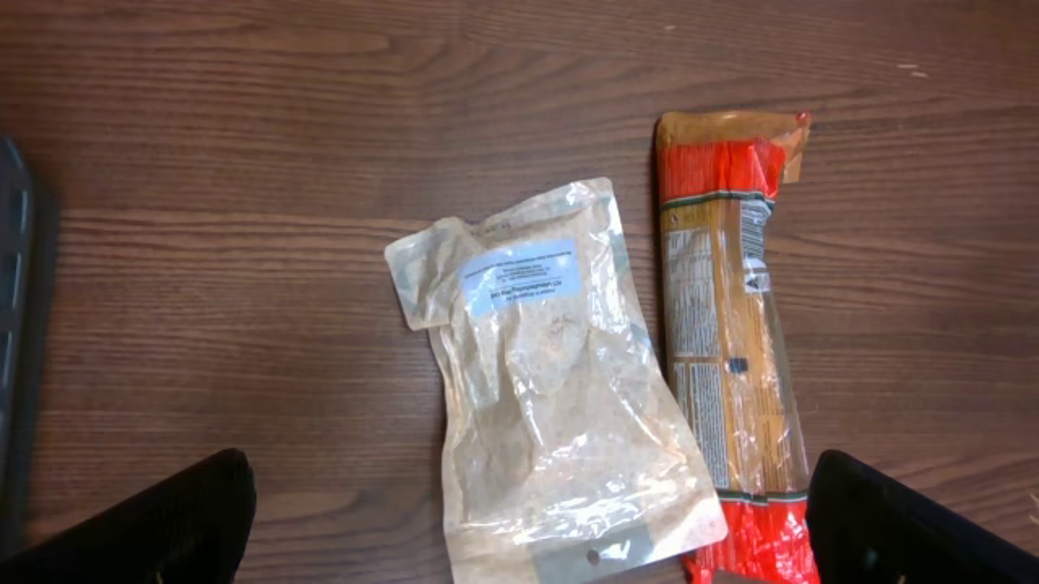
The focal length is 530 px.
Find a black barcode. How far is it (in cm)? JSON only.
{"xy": [752, 208], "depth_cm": 31.0}
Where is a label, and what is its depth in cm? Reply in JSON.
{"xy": [525, 273], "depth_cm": 30.7}
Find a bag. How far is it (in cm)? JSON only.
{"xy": [578, 492], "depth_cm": 29.7}
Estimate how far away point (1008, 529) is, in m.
0.387
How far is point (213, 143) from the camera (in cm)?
31.3
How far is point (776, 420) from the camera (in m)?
0.304
